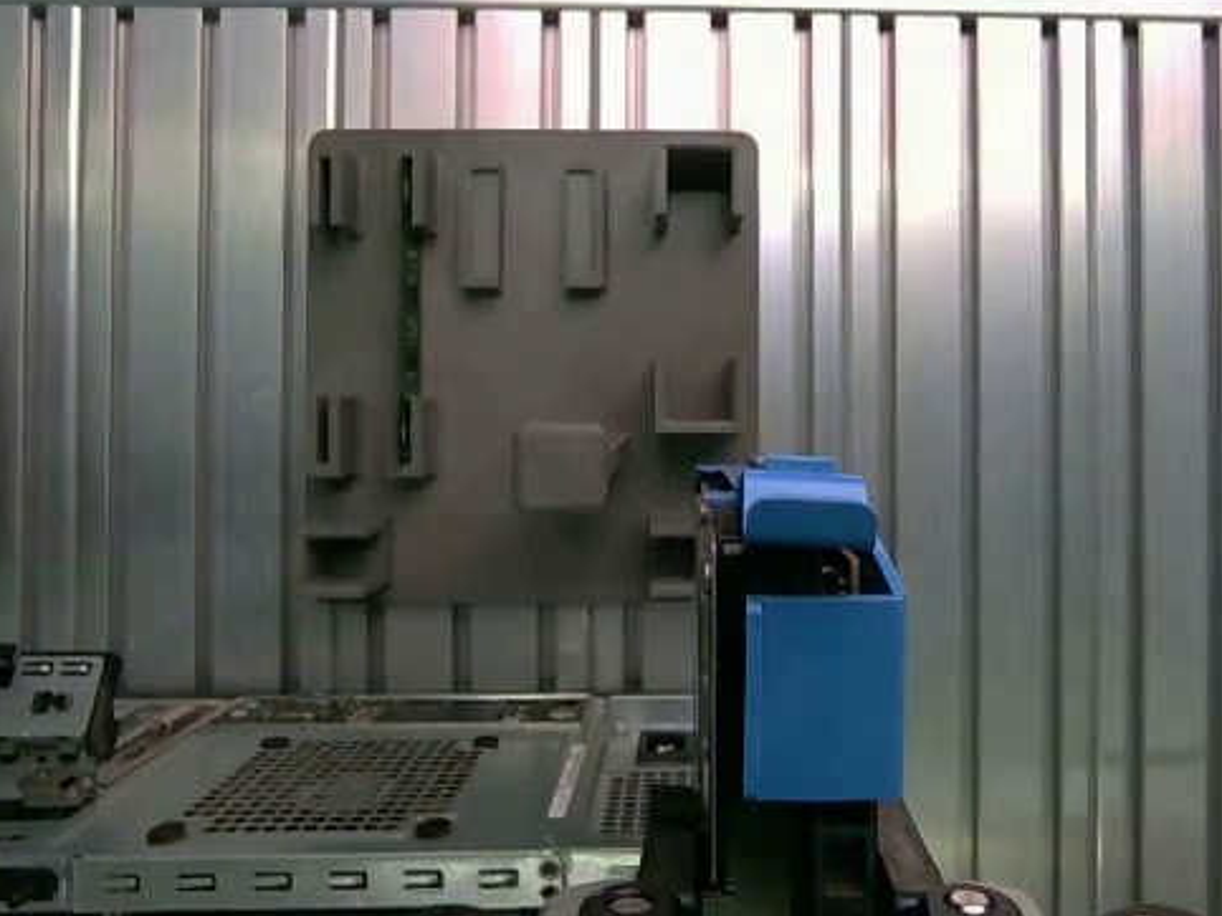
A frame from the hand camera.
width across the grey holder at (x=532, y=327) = 204 millimetres
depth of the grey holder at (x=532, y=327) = 457 millimetres
